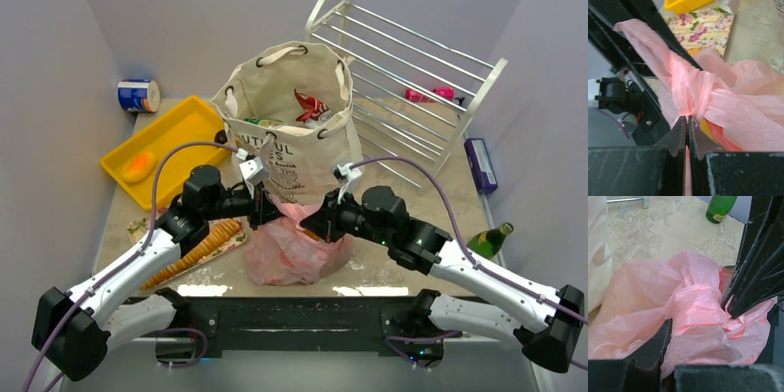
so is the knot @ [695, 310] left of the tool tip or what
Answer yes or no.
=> No.
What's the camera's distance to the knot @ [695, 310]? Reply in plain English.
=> Somewhere near 0.126 m.
